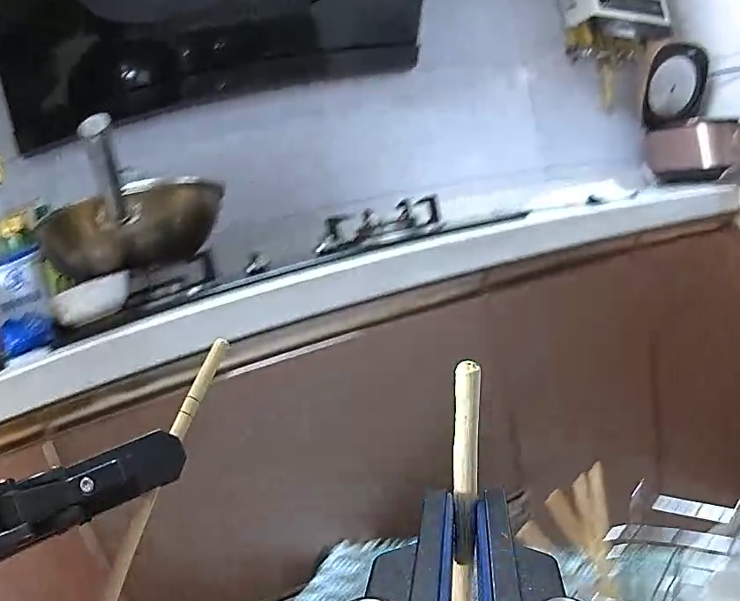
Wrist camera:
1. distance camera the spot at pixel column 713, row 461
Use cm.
90.8
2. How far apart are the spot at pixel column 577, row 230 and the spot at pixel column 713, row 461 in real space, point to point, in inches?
24.1
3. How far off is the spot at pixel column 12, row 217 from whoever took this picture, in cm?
84.5
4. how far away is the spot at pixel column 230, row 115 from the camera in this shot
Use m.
1.123
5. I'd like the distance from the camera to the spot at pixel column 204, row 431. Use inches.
23.2
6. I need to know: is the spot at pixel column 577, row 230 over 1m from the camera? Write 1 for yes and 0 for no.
0
